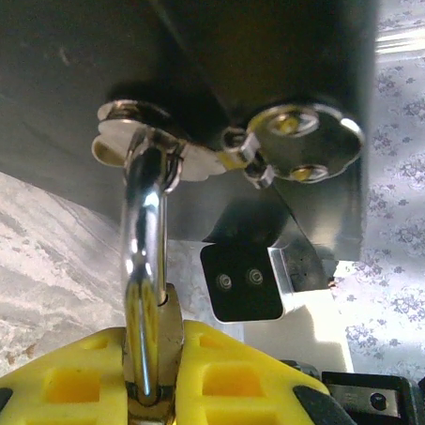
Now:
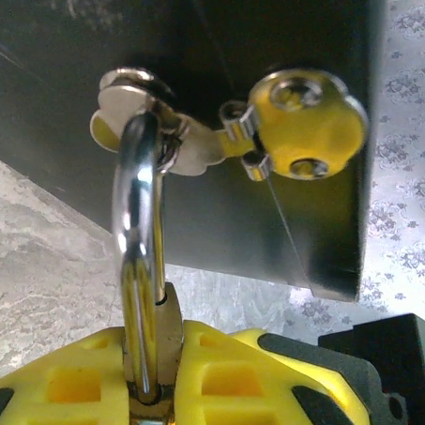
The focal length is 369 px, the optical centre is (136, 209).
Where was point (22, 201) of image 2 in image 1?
[58, 282]
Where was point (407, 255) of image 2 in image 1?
[397, 300]
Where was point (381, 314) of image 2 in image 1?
[377, 363]
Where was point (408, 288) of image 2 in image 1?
[402, 334]
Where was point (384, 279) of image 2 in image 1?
[377, 325]
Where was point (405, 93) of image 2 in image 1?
[380, 147]
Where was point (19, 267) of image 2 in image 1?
[53, 347]
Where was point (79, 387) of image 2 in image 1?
on the gripper
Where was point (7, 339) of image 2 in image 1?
hidden
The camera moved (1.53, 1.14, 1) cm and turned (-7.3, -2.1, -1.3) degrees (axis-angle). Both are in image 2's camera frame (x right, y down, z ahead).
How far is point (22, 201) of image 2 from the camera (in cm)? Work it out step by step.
Same point in image 1: (58, 282)
Lens distortion: small
Corrected for the turn = (58, 282) rotated by (7.3, 2.1, 1.3) degrees = (72, 232)
Parallax in x = 72 − 22 = 50 px
Pixels from centre = 72 − 136 = -64 px
Depth = (focal length × move right − pixels from centre × move ahead) ÷ parallax = (369 × 1.53 − (-64) × 1) ÷ 50 = (564.57 − (-64)) ÷ 50 = 628.57 ÷ 50 = 12.6 cm
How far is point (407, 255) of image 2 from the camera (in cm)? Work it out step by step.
Same point in image 1: (397, 300)
Lens distortion: small
Corrected for the turn = (397, 300) rotated by (7.3, 2.1, 1.3) degrees = (410, 259)
Parallax in y = 259 − 255 = 4 px, too small to triangulate
Depth by eye ≈ 54.2 cm
